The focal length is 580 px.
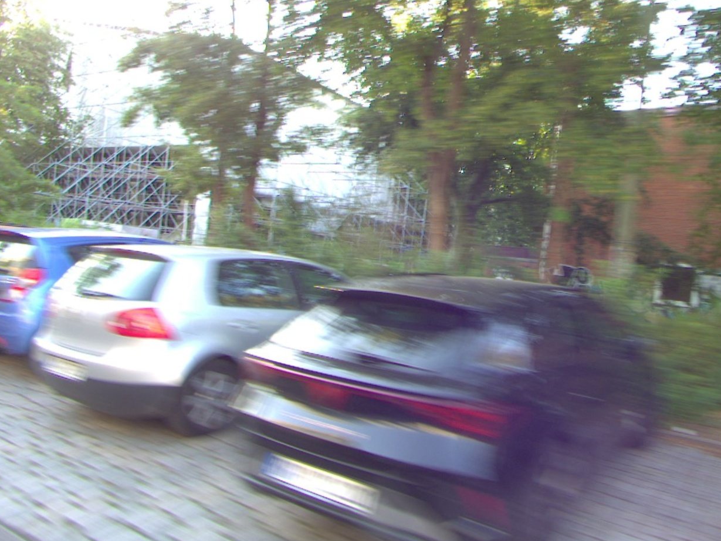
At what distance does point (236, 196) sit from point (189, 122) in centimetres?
301

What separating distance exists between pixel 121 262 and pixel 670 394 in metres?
5.68

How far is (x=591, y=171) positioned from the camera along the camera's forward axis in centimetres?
718

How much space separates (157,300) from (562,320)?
2937mm

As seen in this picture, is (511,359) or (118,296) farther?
(118,296)

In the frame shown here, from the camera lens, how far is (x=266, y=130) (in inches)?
396

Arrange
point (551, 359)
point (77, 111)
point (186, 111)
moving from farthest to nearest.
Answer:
point (77, 111) > point (186, 111) > point (551, 359)

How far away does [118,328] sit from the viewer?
4529 mm

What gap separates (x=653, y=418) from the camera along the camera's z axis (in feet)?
17.3

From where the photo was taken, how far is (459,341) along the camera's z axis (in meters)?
2.83

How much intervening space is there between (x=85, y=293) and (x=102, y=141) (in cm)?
4160

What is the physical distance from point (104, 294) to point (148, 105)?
268 inches

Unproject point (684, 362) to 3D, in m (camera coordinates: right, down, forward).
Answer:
(3.85, 1.05, 6.46)

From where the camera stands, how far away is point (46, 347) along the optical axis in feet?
16.4

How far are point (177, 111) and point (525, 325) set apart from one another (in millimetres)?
7699

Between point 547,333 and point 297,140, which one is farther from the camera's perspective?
point 297,140

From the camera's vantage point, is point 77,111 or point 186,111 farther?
point 77,111

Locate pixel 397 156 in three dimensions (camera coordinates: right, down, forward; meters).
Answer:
(0.55, -1.59, 8.47)

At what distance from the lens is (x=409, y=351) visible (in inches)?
109

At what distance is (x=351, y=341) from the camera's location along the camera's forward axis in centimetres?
296

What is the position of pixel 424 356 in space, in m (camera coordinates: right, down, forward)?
(0.31, 0.40, 2.77)

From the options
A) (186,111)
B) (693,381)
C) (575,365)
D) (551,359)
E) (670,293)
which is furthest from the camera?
(670,293)

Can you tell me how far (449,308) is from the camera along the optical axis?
2.81m
